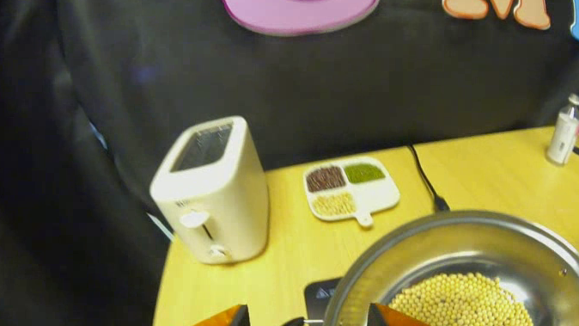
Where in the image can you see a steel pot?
[529, 283]

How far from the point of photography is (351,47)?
1.373 ft

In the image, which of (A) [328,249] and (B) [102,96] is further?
(B) [102,96]

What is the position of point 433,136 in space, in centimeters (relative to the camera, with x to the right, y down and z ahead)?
(30.7, -7.3, 53.2)

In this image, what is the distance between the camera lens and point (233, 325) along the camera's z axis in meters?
0.102

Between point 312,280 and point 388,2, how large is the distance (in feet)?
1.649

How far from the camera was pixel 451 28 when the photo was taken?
0.385 meters

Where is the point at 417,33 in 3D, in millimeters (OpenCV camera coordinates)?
(218, -267, 398)

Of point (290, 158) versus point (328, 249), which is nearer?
point (328, 249)

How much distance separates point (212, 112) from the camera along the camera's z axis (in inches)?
18.81

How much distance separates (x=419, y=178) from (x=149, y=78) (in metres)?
0.533

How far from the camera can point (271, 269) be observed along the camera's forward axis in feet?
1.147

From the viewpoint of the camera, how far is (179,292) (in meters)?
0.329

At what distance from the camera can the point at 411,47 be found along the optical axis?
1.361 feet

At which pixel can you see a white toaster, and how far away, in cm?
(213,192), 30.2 cm

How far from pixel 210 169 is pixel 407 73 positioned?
0.386 m

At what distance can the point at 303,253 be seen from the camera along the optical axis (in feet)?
1.200

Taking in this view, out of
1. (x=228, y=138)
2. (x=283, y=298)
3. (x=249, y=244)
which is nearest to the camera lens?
(x=283, y=298)

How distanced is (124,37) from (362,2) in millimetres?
403
